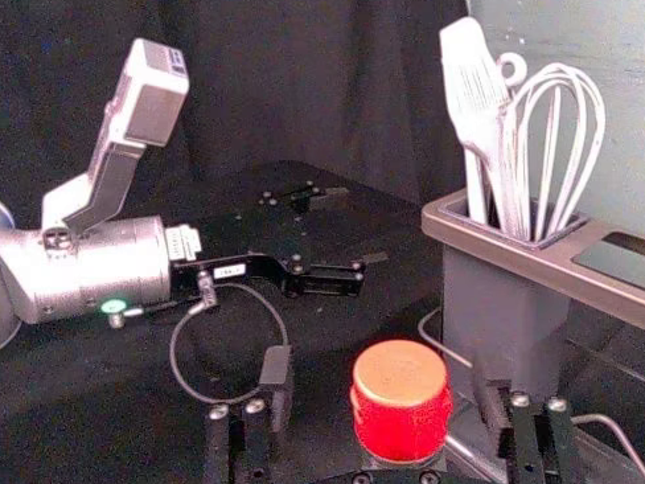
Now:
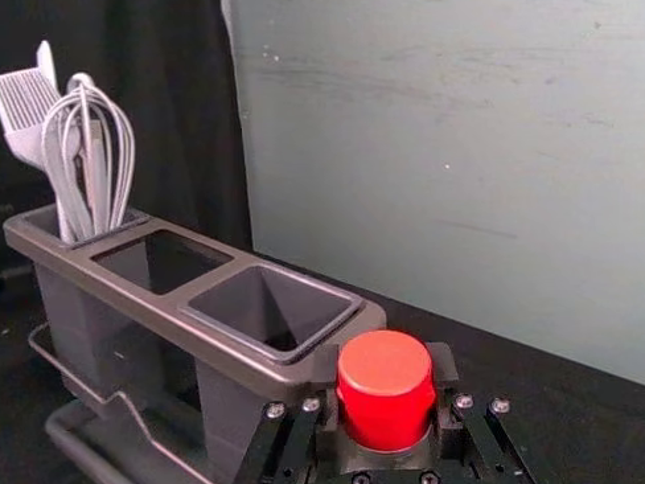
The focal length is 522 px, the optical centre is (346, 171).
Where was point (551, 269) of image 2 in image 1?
out of view
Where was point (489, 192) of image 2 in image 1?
out of view
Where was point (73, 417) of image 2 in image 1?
hidden
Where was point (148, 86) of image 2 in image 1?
[385, 71]
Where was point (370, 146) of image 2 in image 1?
[633, 138]
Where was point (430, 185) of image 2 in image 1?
out of view
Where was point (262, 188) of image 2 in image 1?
hidden
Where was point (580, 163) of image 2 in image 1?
out of view
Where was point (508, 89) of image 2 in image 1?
out of view
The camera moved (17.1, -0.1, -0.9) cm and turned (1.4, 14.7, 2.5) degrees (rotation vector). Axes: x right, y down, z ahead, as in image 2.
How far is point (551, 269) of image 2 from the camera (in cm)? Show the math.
Match in image 1: out of view, so can't triangulate
Depth: about 73.6 cm
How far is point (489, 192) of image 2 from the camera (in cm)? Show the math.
Match in image 1: out of view, so can't triangulate
Depth: about 75.3 cm
